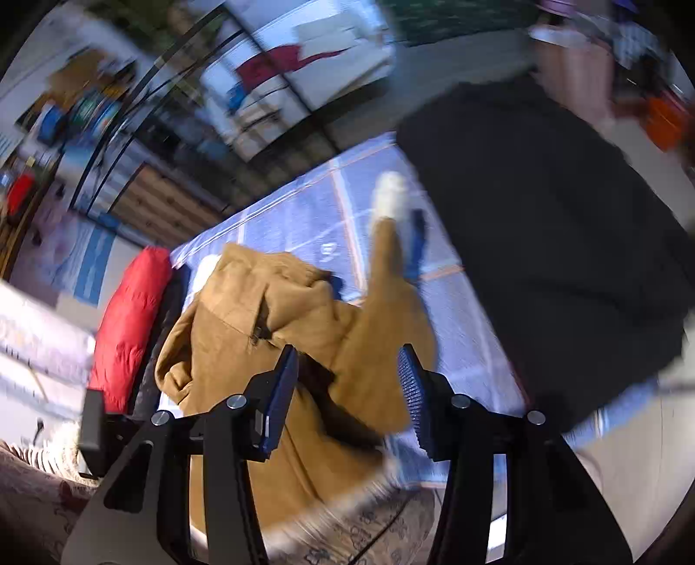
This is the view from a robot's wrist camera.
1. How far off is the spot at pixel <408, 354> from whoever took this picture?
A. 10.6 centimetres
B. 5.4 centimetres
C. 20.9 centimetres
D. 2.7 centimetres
A
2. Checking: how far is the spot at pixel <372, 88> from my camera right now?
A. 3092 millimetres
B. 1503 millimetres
B
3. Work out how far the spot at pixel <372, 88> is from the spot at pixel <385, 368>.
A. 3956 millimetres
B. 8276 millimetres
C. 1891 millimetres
C
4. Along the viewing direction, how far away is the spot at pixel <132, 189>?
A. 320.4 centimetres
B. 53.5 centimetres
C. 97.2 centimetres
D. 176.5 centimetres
C
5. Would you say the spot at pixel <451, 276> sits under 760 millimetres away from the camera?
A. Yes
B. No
A
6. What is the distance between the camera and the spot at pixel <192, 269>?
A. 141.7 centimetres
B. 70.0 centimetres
B
